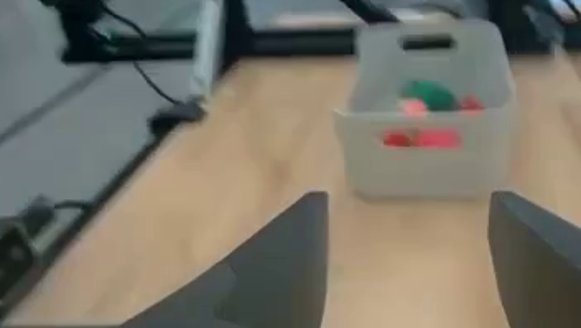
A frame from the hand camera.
Looking through the camera, point <532, 299> is about 8 cm away.
The distance from point <548, 68> to point <532, 299> is 58 cm.
Point <448, 15> appears at a camera distance of 77 cm.
Looking at point <423, 272> and point <282, 198>, the camera sits closer to point <423, 272>.
Between point <548, 68> and point <293, 309>, the lens is nearest to point <293, 309>.
The real-world distance between point <293, 309> and point <140, 91> is approximately 68 cm.
The distance of point <423, 272> from point <448, 15> is about 53 cm.
Point <140, 91> is at a depth of 72 cm.
